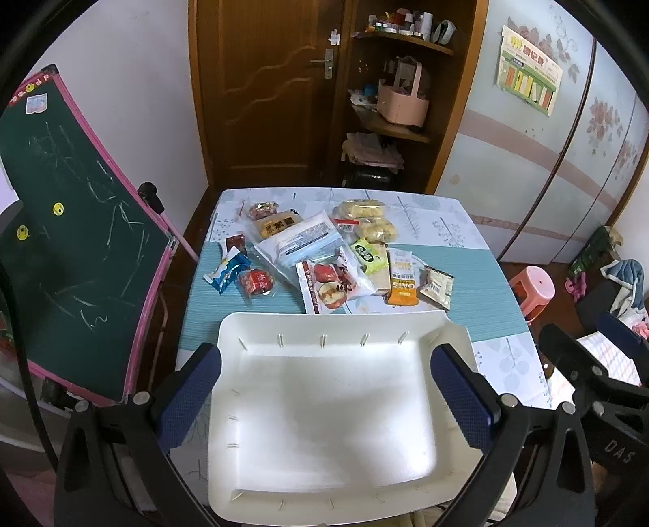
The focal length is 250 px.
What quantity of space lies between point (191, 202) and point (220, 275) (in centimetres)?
124.0

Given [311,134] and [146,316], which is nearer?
[146,316]

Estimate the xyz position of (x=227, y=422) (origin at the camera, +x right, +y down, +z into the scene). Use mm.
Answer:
(-119, 184, 256)

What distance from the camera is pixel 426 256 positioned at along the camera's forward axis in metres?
0.49

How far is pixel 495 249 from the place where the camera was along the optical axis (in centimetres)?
135.4

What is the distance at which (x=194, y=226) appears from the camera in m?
1.38

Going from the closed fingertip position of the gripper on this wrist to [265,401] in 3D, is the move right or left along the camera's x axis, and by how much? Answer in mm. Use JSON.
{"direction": "left", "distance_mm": 77}

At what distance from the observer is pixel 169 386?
0.07 meters

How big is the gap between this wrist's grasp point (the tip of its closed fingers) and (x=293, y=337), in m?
0.21

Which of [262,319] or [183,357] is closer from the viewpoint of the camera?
[262,319]

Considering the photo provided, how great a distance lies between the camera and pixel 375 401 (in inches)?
12.20

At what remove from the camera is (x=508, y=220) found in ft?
3.79

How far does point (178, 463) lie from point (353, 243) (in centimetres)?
49.3

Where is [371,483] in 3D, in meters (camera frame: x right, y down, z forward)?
(0.063, 0.271, 0.235)

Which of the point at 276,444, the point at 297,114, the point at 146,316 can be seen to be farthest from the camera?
the point at 297,114

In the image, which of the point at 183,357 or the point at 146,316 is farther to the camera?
the point at 146,316

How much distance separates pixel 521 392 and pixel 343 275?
1.300 feet

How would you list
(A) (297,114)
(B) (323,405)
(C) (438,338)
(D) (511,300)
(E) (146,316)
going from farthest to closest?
(A) (297,114), (E) (146,316), (D) (511,300), (C) (438,338), (B) (323,405)

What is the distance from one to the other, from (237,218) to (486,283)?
566 mm

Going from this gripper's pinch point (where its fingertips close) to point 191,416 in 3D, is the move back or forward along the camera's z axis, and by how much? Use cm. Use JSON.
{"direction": "back", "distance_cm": 5.7}

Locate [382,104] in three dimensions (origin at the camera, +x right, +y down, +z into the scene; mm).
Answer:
(278, -794, 938)

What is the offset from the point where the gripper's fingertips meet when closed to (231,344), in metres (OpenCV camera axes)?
(-0.116, 0.054, 0.166)

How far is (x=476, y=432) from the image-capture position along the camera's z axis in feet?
0.20

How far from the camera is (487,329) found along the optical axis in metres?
0.39

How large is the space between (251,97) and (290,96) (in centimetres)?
23.3

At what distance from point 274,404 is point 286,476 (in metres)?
0.10

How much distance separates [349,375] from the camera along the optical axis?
332mm
